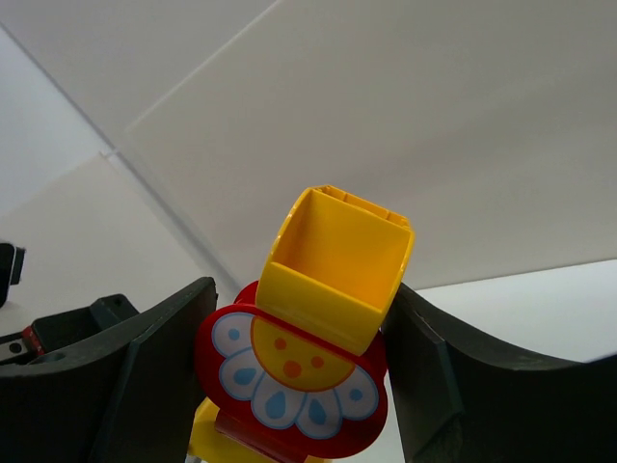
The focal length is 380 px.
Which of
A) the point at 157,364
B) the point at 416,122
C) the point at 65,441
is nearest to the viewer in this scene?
the point at 65,441

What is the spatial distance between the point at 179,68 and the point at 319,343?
64.7 centimetres

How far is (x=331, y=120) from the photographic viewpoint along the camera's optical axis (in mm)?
572

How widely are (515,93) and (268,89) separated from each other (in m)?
0.34

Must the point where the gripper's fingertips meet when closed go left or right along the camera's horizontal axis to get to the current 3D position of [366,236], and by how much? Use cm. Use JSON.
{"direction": "right", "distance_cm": 2.1}

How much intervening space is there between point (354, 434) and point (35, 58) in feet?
3.07

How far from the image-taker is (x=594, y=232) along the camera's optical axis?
0.54 meters

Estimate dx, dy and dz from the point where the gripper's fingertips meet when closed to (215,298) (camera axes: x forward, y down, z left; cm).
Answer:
(0.1, 0.6, 3.2)

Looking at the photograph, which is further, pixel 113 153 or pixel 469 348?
pixel 113 153

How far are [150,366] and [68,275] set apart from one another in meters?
0.72

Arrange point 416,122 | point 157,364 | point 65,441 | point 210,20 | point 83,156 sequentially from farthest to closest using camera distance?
point 83,156 → point 210,20 → point 416,122 → point 157,364 → point 65,441

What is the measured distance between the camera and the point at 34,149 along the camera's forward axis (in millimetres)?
702

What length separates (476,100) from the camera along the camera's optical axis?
480mm

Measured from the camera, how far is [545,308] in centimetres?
55.3

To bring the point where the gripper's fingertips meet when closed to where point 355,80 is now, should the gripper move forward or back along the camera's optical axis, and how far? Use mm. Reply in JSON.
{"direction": "forward", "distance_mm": 371}

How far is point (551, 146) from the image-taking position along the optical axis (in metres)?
0.48

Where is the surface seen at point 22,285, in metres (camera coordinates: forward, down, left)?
(0.631, 0.087, 0.482)

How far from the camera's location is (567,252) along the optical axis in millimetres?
569

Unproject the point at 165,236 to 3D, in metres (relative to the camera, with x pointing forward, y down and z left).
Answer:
(0.867, 0.006, 0.331)

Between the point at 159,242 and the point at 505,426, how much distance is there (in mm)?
877

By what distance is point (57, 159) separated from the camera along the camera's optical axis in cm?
72.8

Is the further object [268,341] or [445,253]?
[445,253]

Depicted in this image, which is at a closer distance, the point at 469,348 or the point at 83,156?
the point at 469,348

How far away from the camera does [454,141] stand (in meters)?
0.52

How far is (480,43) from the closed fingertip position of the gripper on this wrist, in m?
0.43

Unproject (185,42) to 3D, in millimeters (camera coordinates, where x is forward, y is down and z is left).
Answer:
(599, -303, 198)

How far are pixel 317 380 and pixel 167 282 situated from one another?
80.6 cm
